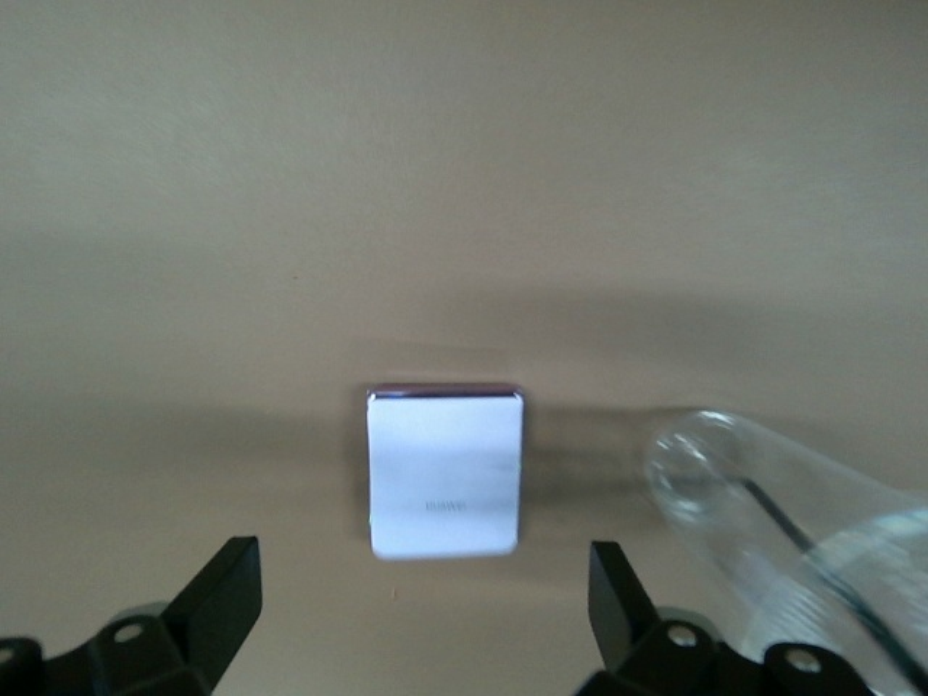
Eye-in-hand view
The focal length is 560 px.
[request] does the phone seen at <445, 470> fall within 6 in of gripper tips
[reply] Yes
